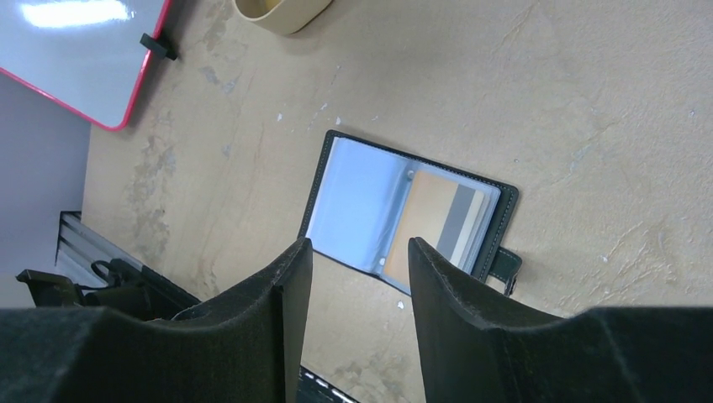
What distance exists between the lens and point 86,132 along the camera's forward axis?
2.007 ft

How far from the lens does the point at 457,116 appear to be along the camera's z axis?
10.43 inches

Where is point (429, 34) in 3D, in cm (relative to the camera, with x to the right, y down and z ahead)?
(5.0, -13.2, 27.6)

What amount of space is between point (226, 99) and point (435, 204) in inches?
10.65

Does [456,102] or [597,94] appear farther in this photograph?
[456,102]

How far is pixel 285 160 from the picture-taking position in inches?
13.94

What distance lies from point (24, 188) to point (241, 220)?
1.452 ft

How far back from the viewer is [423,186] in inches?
10.54

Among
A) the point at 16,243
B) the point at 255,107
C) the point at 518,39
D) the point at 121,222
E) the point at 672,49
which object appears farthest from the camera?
the point at 16,243

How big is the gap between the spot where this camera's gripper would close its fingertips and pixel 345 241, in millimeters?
149

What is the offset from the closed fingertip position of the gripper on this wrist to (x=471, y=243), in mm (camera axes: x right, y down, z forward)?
(75, 9, 98)

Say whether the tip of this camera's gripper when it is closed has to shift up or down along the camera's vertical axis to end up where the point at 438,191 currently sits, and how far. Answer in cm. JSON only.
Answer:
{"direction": "up", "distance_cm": 2.7}

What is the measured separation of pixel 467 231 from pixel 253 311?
7.75 inches

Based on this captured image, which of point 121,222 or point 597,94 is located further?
point 121,222

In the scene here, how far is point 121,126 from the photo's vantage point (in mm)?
489

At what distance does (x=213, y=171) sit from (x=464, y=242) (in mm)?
296

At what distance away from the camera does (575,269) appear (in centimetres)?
22.6

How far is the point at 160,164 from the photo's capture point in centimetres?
47.0

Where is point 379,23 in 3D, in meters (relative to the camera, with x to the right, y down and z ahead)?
(0.013, -0.151, 0.299)

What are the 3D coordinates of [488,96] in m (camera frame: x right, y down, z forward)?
(0.087, -0.077, 0.253)

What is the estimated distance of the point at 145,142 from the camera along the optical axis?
488 mm

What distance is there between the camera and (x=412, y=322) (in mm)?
286

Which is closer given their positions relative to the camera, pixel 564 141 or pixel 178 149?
pixel 564 141

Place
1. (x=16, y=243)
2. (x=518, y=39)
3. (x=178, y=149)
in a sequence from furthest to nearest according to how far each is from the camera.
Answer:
(x=16, y=243)
(x=178, y=149)
(x=518, y=39)

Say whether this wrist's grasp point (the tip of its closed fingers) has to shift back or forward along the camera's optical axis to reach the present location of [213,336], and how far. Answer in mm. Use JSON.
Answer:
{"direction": "back", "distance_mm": 97}

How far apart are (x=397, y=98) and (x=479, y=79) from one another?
0.065m

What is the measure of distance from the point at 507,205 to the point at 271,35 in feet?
0.920
